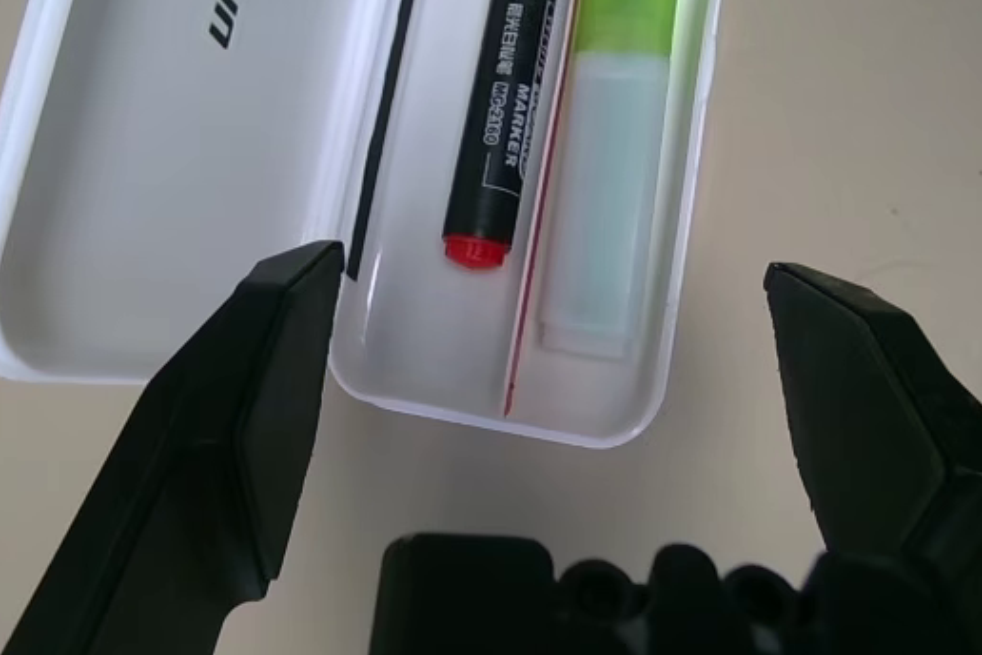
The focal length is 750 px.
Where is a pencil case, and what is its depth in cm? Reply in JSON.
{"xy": [183, 172], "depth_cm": 15.7}
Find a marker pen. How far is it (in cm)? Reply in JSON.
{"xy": [509, 77], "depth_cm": 19.8}
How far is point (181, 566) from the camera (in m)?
0.07
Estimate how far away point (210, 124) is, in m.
0.16
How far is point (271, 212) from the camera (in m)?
0.18
